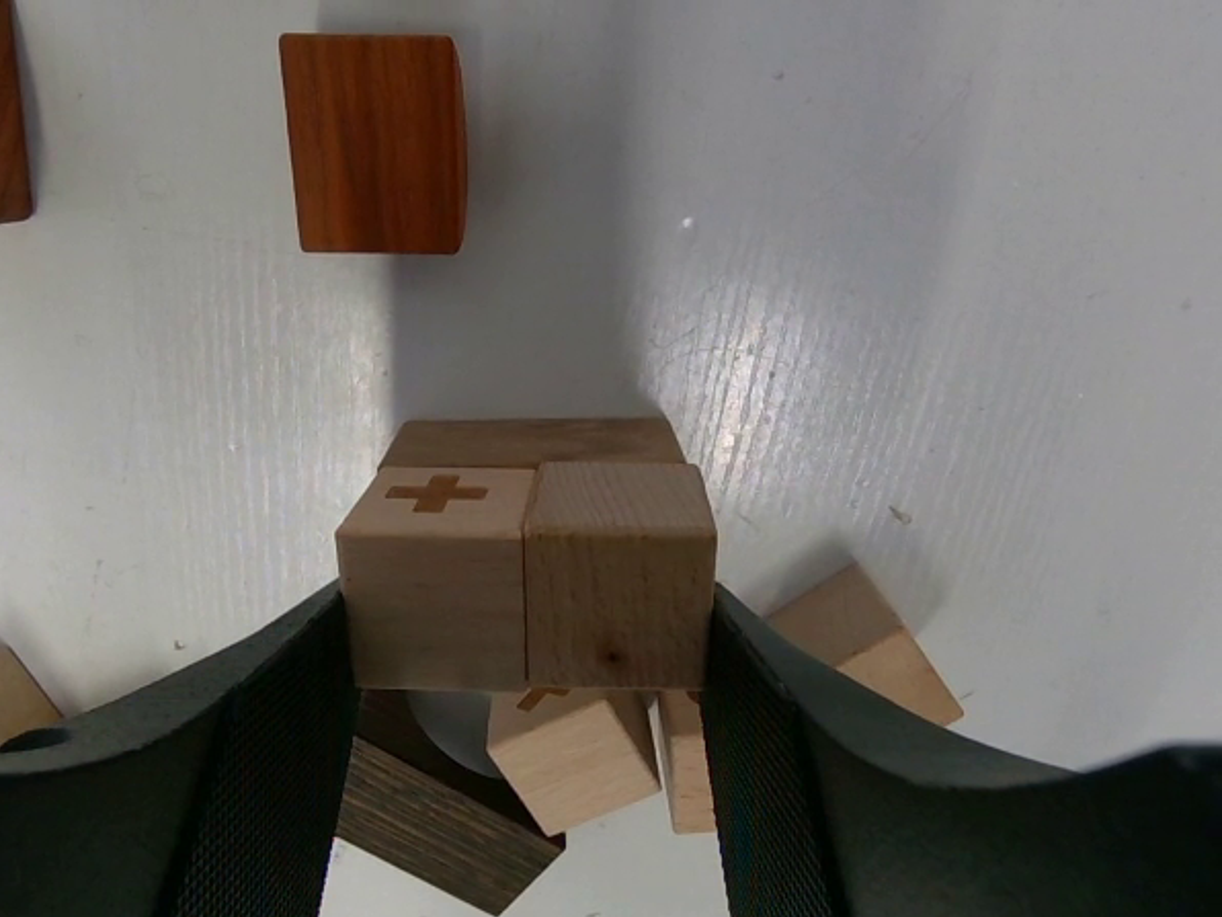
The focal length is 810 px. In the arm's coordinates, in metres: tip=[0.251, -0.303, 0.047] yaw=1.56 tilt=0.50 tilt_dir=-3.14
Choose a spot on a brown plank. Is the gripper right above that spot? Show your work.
Brown plank: pixel (609, 440)
Where the gripper would land: (530, 592)
Offset right in the image ≈ 0.015 m
Offset up in the image ≈ 0.020 m
Image right, in the arm's axes = (cos(yaw), sin(yaw)) = (cos(1.56), sin(1.56)) = (0.011, 1.000)
Image up, in the arm's axes = (-sin(yaw), cos(yaw)) = (-1.000, 0.011)
Move = offset right * image right + offset up * image up = 0.015 * (0.011, 1.000) + 0.020 * (-1.000, 0.011) = (-0.020, 0.015) m
Target = tip + move = (0.251, -0.303) + (-0.020, 0.015) = (0.231, -0.288) m
Length of the move = sqrt((-0.020)^2 + 0.015^2) = 0.025 m
Lined up (within 0.02 m)? 0.025 >= 0.02, so no
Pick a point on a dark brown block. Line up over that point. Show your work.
Dark brown block: pixel (376, 103)
Where the gripper would land: (530, 592)
Offset right in the image ≈ -0.027 m
Offset up in the image ≈ 0.084 m
Image right, in the arm's axes = (cos(yaw), sin(yaw)) = (cos(1.56), sin(1.56)) = (0.011, 1.000)
Image up, in the arm's axes = (-sin(yaw), cos(yaw)) = (-1.000, 0.011)
Move = offset right * image right + offset up * image up = -0.027 * (0.011, 1.000) + 0.084 * (-1.000, 0.011) = (-0.084, -0.026) m
Target = tip + move = (0.251, -0.303) + (-0.084, -0.026) = (0.167, -0.329) m
Length of the move = sqrt((-0.084)^2 + (-0.026)^2) = 0.088 m
Already lined up (within 0.02 m)? 0.088 >= 0.02, so no
